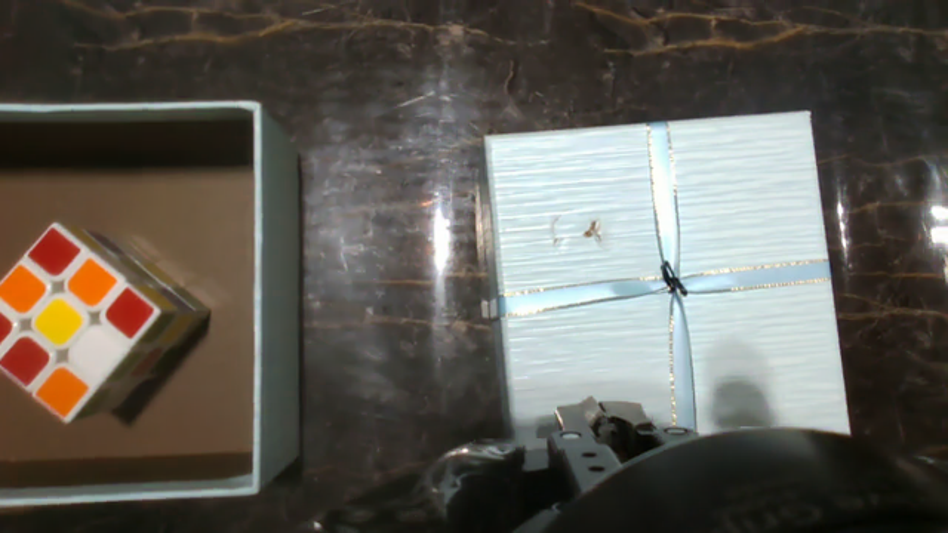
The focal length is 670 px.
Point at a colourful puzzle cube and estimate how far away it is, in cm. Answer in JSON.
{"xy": [99, 317], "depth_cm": 25.8}
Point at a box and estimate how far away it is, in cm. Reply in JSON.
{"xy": [659, 305], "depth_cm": 29.9}
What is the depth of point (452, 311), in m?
0.325
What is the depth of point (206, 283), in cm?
31.7
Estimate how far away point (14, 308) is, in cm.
25.6
